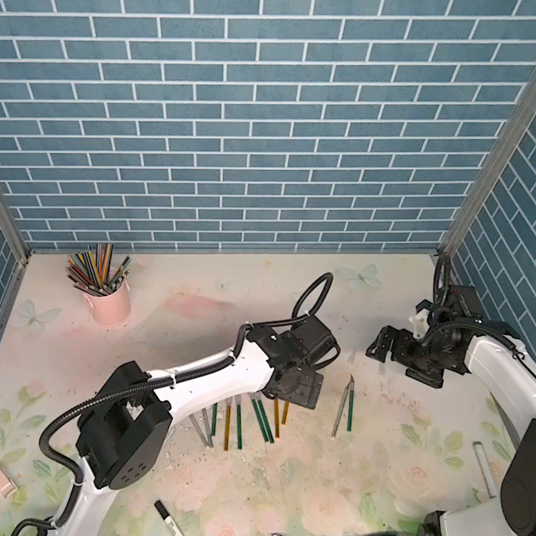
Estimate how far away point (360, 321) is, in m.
1.123
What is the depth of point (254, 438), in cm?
90.3
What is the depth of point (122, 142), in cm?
101.5
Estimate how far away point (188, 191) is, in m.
1.114
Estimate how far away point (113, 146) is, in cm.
102.4
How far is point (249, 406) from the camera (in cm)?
94.9
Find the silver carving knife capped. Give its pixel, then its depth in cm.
(336, 425), 91.9 cm
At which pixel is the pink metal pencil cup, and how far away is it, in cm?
(112, 309), 102.4 cm
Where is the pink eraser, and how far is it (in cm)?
(4, 485), 81.5 cm
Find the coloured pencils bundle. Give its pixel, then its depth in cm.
(90, 269), 100.0 cm
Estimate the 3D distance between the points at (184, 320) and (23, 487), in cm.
48.7
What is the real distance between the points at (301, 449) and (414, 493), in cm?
22.0
